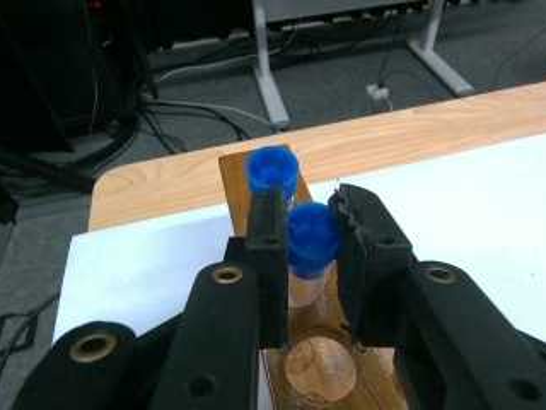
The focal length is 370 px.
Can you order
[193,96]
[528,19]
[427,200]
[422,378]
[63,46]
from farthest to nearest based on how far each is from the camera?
1. [528,19]
2. [193,96]
3. [63,46]
4. [427,200]
5. [422,378]

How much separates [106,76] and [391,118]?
3.788 ft

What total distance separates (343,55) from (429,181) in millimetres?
1631

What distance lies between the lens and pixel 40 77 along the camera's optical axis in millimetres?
1137

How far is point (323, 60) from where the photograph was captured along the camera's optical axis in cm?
172.1

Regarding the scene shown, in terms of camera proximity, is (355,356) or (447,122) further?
(447,122)

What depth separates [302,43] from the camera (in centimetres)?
182.9

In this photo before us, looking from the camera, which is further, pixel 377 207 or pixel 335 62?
pixel 335 62

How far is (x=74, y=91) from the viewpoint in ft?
3.92

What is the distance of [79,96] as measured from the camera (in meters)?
1.21

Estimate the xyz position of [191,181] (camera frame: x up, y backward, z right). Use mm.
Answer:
(20, -326, -71)

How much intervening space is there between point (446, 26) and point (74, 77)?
5.759 ft

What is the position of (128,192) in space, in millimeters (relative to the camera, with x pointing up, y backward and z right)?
(11, -324, -125)

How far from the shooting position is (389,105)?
142.2 cm

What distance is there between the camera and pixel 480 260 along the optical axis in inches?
8.98

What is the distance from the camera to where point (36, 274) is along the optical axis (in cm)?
101.5

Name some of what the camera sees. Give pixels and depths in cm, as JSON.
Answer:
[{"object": "ribbed blue cap", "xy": [313, 233], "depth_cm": 9.3}]

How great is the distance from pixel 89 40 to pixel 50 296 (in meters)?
0.75
